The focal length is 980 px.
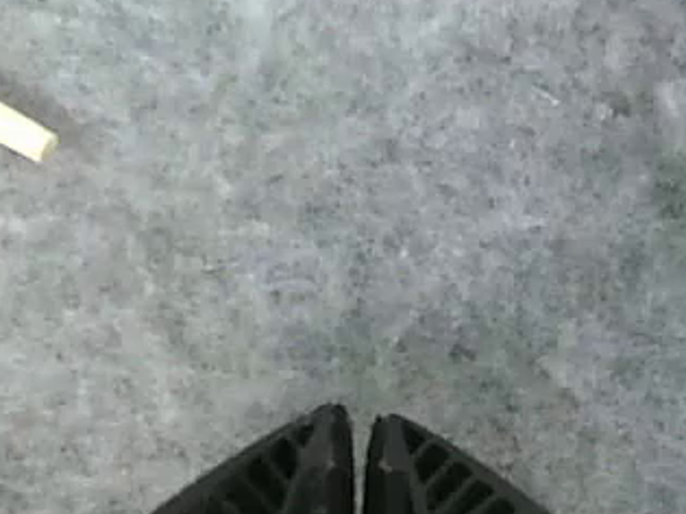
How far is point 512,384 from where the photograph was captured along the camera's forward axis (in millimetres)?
139

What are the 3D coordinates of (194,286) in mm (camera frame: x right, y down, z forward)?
(-21, 4, 140)

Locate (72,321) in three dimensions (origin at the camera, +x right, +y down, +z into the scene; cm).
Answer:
(-3.7, 0.9, 13.9)

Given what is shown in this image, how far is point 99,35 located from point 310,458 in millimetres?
68

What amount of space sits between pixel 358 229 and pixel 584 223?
0.033 m

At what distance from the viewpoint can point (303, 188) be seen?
14.2cm

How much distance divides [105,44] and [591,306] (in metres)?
0.079

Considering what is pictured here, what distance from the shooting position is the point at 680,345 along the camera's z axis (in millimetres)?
141

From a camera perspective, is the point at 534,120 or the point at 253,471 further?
the point at 534,120

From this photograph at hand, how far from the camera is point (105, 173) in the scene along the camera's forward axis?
141 millimetres

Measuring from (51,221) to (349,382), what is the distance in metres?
0.047

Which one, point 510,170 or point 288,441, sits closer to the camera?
point 288,441

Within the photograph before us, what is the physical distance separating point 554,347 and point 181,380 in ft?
0.174

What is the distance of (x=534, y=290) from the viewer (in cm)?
14.1

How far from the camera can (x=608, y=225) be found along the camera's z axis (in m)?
0.143

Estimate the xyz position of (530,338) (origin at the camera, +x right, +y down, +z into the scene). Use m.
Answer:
(0.027, 0.012, 0.140)

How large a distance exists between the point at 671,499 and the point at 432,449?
43 millimetres

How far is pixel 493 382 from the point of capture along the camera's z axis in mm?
139

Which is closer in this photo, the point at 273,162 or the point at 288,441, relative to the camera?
the point at 288,441

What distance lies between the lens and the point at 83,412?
0.137m

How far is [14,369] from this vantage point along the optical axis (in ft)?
0.451
